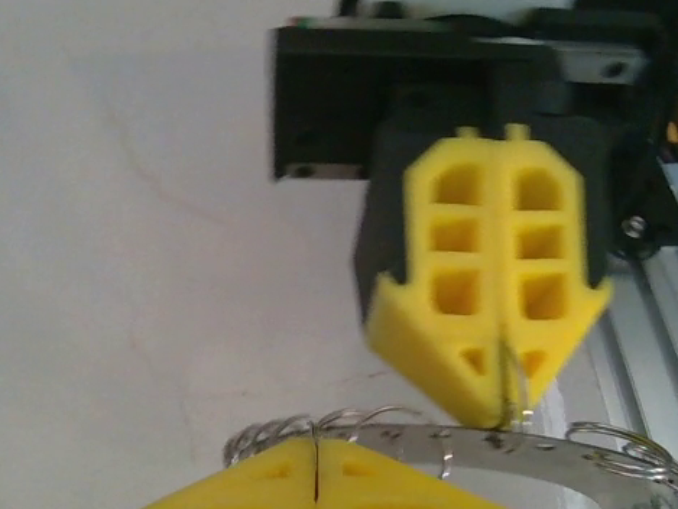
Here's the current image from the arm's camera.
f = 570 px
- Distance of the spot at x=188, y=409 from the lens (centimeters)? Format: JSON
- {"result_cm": 30.8}
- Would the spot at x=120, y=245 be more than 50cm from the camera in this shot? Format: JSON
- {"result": false}
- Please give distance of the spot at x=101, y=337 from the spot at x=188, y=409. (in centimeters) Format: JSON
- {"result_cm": 7.5}
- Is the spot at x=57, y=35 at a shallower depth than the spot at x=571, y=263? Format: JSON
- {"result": false}
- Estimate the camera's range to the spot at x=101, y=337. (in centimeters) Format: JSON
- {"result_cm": 33.6}
